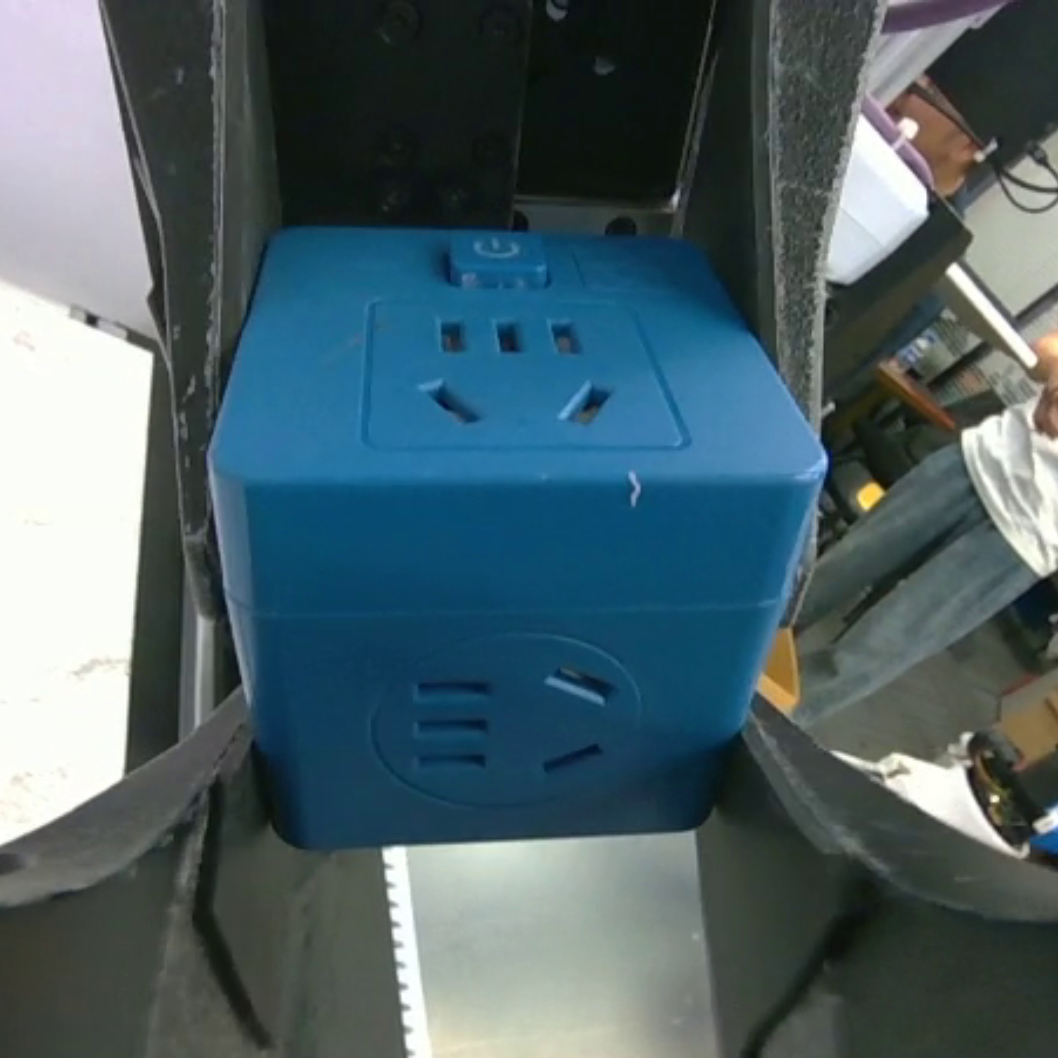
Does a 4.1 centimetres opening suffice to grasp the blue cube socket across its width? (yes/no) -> no
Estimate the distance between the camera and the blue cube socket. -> about 8.4 centimetres
